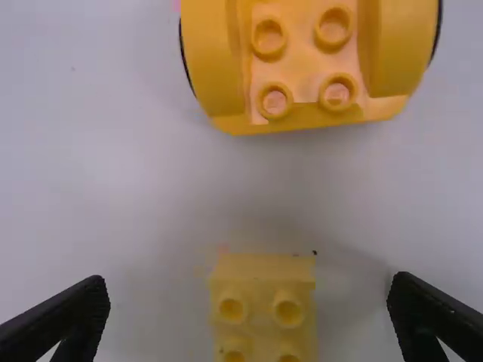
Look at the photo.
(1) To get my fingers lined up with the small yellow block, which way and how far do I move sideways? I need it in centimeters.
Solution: 0.3 to the right
